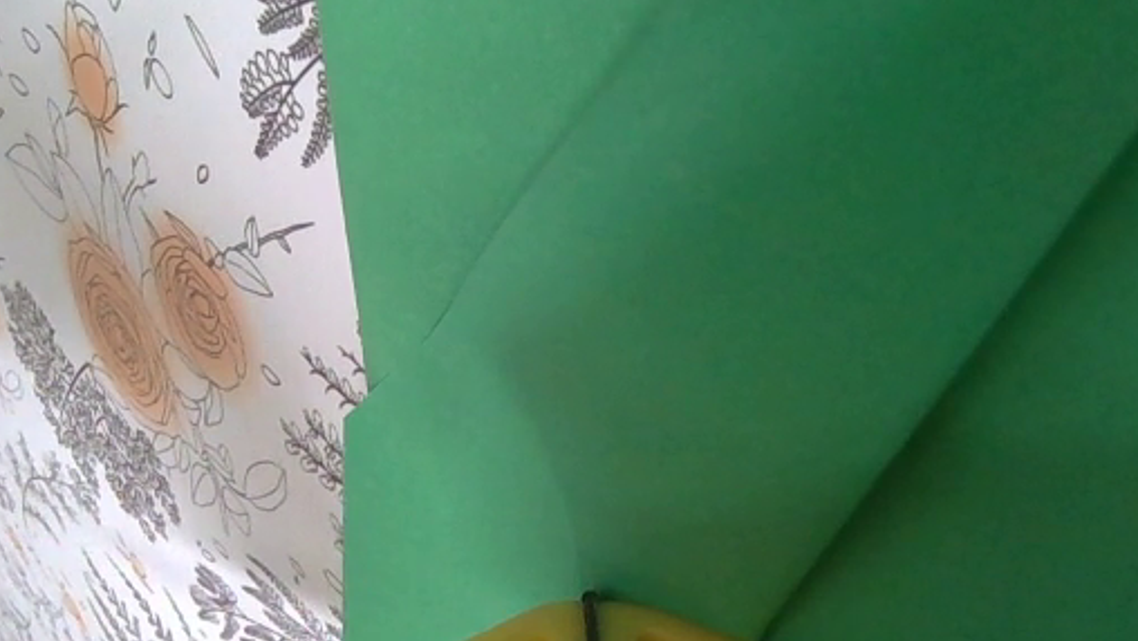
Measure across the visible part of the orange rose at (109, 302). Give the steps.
Actual span: about 4.0 cm
Opposite edges: (81, 233), (162, 427)
Apparent span = sqrt((162 - 81)^2 + (427 - 233)^2) = 210 px
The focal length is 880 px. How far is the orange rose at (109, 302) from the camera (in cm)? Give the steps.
Distance from the camera = focal length * actual span / apparent span = 880 * 4.0 / 210 = 16.8 cm
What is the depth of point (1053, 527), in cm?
5.8
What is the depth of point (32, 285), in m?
0.197
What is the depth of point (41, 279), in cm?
19.0
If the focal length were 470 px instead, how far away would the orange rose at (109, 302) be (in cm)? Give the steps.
Distance from the camera = focal length * actual span / apparent span = 470 * 4.0 / 210 = 9.0 cm
